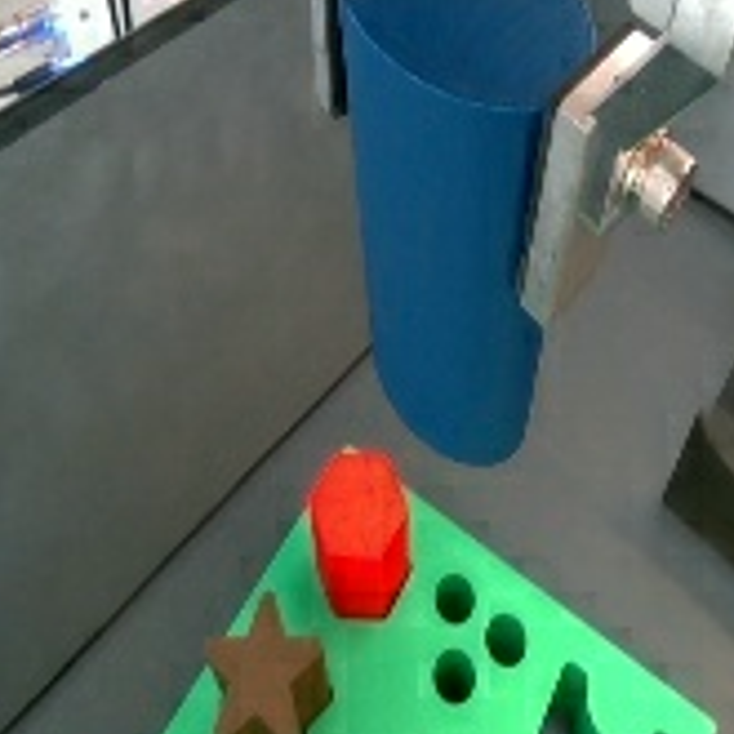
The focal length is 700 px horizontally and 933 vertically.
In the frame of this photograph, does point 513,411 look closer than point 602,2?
Yes

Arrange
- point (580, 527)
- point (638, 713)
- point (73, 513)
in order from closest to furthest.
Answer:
point (638, 713), point (73, 513), point (580, 527)

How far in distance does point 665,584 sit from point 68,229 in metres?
0.399

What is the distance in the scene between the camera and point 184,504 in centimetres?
45.5

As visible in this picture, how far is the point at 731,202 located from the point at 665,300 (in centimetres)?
10.4

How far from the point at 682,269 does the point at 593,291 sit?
0.264 ft

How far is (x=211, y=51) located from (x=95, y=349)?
0.535 ft

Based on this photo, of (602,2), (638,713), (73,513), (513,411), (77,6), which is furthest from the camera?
(602,2)

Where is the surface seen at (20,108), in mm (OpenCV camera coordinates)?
(-202, -113, 408)

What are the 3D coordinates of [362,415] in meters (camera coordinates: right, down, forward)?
(-0.003, 0.026, 0.502)

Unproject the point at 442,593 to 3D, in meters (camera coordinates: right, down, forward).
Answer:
(0.043, 0.097, 0.401)

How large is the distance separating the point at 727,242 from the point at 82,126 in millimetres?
503

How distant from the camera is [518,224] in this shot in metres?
0.135

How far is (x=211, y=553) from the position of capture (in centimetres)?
45.7

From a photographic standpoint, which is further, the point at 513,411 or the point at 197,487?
the point at 197,487

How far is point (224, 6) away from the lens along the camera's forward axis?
46.2cm

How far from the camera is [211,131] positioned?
458mm

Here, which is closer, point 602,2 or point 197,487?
point 197,487

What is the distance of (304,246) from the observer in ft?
1.620

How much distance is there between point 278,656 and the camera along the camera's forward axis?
32.1 centimetres

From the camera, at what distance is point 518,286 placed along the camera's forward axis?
14.4cm

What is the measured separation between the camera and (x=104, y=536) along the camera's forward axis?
431 mm

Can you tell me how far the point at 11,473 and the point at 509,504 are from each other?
0.990ft
